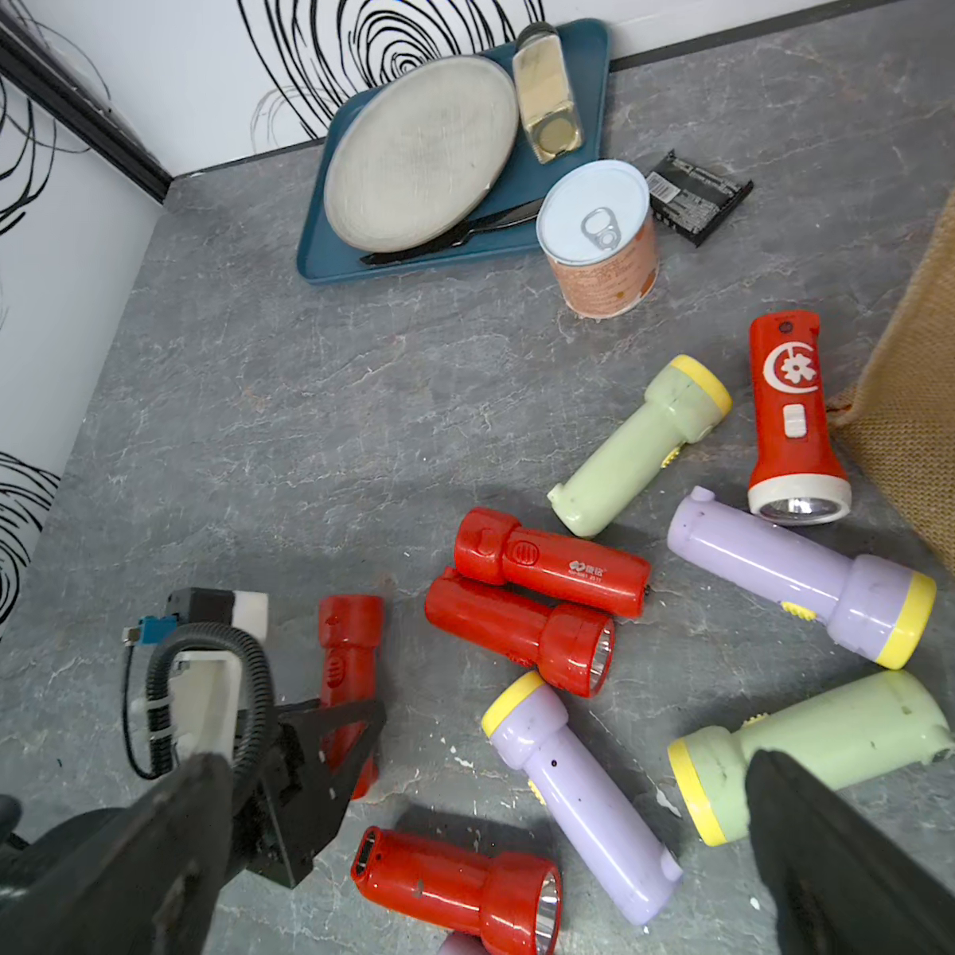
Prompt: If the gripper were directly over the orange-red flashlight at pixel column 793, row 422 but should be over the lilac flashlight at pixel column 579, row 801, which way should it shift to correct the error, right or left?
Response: left

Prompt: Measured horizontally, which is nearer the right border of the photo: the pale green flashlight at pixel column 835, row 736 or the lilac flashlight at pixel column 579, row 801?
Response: the pale green flashlight

